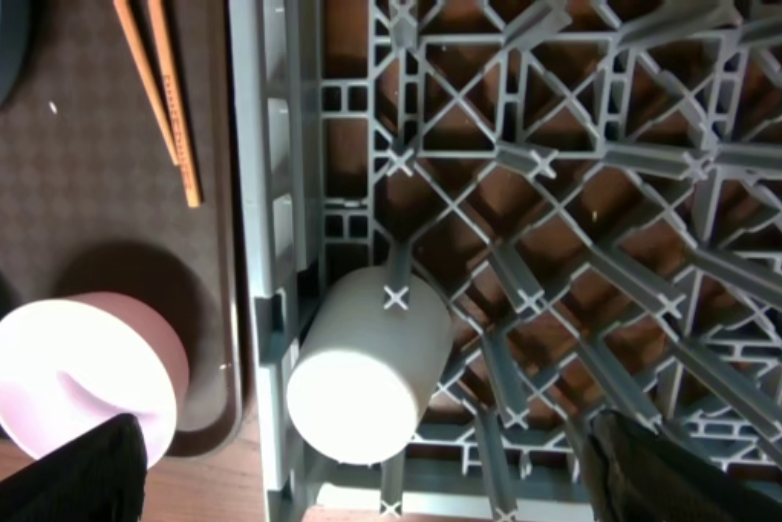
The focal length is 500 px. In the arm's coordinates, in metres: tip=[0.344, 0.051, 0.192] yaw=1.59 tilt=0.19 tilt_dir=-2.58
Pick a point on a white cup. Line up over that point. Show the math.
White cup: pixel (361, 368)
Going straight down, the gripper lands at: (390, 256)
Error right in the picture ≈ -0.009 m
Error up in the picture ≈ -0.034 m
Picture right, in the arm's axes = (cos(yaw), sin(yaw)) = (cos(1.59), sin(1.59)) = (-0.019, 1.000)
Picture up, in the arm's axes = (-sin(yaw), cos(yaw)) = (-1.000, -0.019)
Move = error right × picture right + error up × picture up = -0.009 × (-0.019, 1.000) + (-0.034) × (-1.000, -0.019) = (0.034, -0.008) m
Target = tip + move = (0.344, 0.051) + (0.034, -0.008) = (0.378, 0.043) m
Length of the move = √(0.034² + (-0.008)²) = 0.035 m
Already lined up (within 0.02 m)? 0.035 ≥ 0.02, so no
